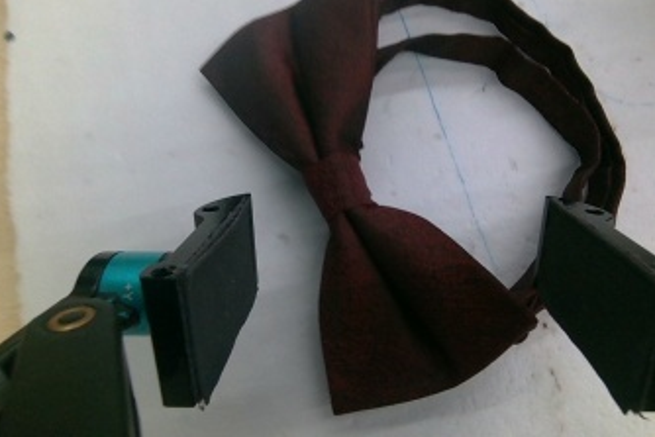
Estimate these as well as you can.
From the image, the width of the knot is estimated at 1.3 cm.
